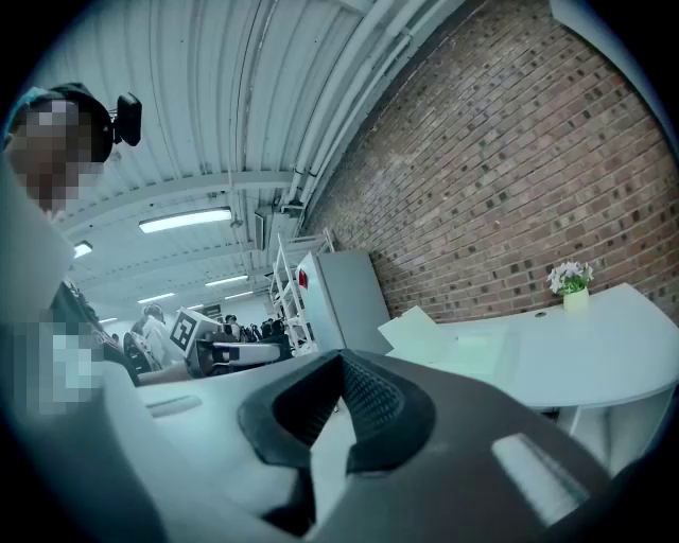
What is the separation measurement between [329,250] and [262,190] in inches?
54.38

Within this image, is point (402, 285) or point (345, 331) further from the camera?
point (402, 285)

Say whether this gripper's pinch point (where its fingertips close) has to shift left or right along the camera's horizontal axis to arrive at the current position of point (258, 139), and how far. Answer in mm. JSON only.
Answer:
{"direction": "left", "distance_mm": 870}

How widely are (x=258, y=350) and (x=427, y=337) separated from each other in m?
0.750

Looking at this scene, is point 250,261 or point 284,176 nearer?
point 284,176

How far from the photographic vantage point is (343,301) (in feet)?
3.836

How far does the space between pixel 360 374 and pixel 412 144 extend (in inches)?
52.30

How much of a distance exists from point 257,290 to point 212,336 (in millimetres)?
4079

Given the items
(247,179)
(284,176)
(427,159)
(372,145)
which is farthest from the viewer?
(284,176)

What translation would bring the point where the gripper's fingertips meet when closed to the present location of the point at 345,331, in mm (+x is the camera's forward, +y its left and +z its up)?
(997, -50, -380)

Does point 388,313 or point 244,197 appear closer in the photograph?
point 388,313

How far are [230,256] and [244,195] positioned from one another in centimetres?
174.7

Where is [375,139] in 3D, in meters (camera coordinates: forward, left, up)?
(1.127, -0.307, 1.133)

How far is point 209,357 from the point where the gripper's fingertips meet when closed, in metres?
0.209

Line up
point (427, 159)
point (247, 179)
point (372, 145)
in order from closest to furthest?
point (427, 159), point (372, 145), point (247, 179)

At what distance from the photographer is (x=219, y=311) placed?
3579mm

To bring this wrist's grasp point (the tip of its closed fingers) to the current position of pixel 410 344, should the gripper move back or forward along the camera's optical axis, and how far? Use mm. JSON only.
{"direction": "forward", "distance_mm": 526}

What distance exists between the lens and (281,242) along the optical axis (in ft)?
5.510

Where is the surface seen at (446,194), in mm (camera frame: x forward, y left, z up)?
(806, -645, 463)

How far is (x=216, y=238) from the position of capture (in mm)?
2678

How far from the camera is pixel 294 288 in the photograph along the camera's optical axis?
156.9 cm

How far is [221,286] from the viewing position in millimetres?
3592

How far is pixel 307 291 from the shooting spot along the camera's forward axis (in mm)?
1353

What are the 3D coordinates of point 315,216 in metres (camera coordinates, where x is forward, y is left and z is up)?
(2.389, 0.368, 0.844)

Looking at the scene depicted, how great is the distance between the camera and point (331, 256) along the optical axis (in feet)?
4.086

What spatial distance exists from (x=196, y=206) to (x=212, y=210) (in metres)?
0.683

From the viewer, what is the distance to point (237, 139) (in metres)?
1.206
